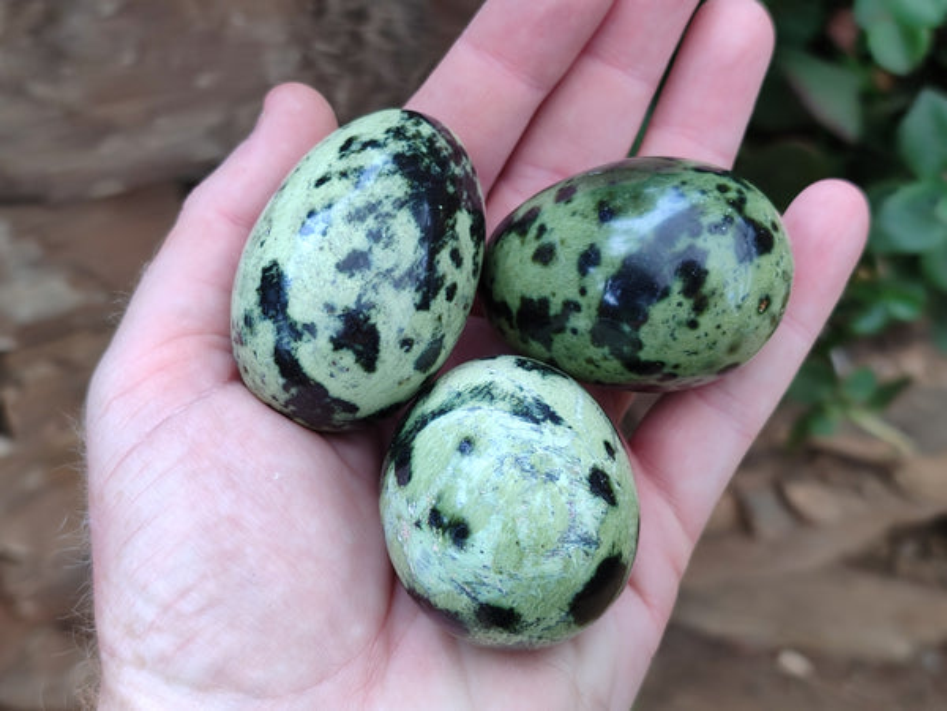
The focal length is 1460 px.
Q: Quick check: the leopard stone egg at (360, 270) wider than 50 millimetres? Write 1 for yes and 0 for no.
A: 0
Q: Along whichever side is longest, how long is the leopard stone egg at (360, 270)? Roughly is fine. Don't use digits.
A: fifty-two millimetres
